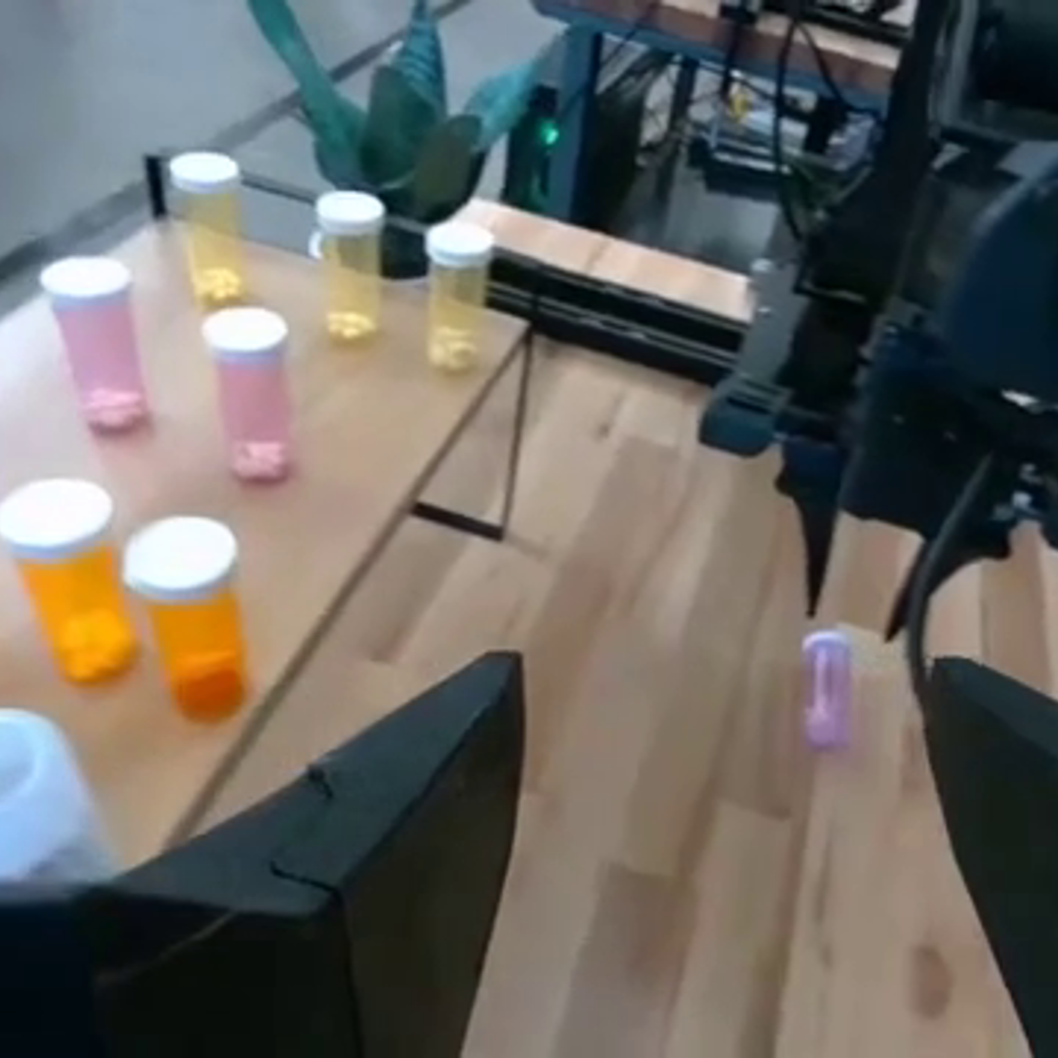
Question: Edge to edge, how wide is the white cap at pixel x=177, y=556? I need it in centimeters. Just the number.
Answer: 2.8

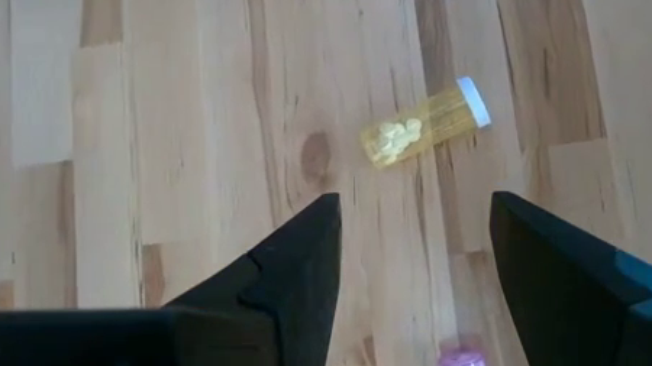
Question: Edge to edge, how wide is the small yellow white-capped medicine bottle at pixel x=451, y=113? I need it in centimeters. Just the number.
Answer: 2.3

